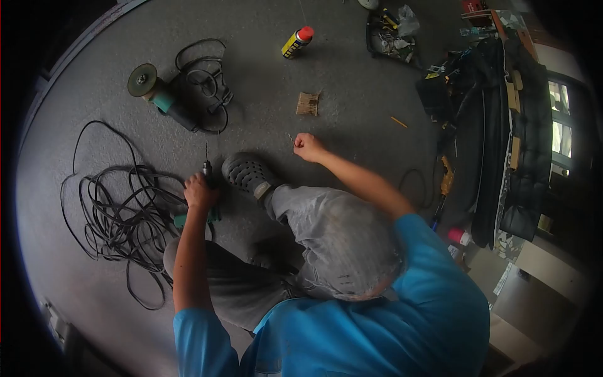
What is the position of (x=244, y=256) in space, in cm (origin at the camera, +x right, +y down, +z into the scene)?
(-24.8, 23.5, 65.5)

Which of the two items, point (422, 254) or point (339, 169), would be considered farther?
point (339, 169)

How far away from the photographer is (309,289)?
36.7cm

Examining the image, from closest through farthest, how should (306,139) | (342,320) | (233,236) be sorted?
(342,320), (306,139), (233,236)

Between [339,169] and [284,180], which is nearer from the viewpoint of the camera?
[339,169]

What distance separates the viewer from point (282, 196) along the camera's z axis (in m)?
0.42

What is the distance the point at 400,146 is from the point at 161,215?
1012 millimetres

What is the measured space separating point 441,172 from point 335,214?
1.15m

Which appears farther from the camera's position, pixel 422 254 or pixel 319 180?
pixel 319 180

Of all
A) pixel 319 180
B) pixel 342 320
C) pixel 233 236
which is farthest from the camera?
pixel 319 180

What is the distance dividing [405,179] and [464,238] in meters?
0.98

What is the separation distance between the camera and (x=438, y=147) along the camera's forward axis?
956 millimetres

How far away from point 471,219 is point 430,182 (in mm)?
943

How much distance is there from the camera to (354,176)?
15.83 inches

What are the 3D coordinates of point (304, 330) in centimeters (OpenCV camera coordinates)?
(-1.0, 19.0, 21.4)

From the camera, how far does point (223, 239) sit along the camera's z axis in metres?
0.61

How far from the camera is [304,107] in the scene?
0.59 metres

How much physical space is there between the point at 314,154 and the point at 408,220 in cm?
29.6

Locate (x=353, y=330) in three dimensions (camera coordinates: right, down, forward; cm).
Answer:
(5.0, 16.7, 18.5)

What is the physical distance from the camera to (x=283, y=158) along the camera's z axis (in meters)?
0.62

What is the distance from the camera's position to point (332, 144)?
26.87 inches

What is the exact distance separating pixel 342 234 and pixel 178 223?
538mm

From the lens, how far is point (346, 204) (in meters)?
0.24
